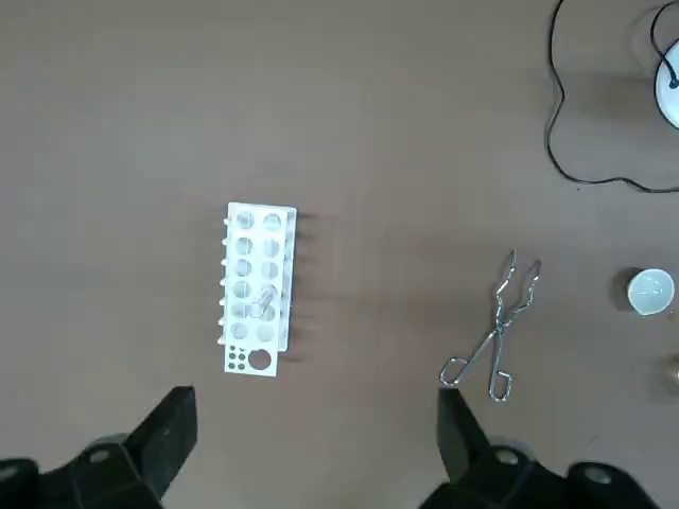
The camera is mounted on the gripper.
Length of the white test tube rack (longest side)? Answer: 22.5 centimeters, roughly.
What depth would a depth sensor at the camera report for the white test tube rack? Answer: It's roughly 52.8 centimeters from the lens.
